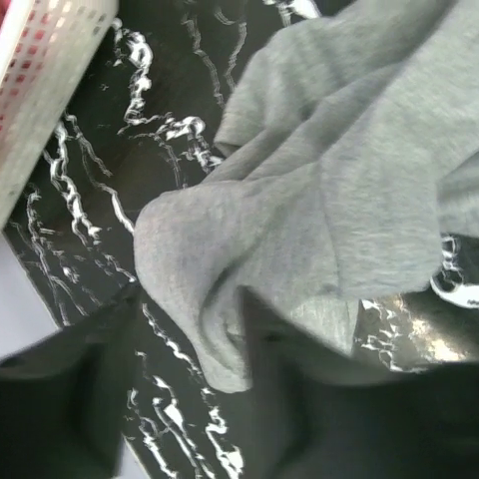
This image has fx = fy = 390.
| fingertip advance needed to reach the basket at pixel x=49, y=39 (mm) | 179 |
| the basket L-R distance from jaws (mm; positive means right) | -94 |
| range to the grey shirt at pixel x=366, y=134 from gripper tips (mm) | 101 |
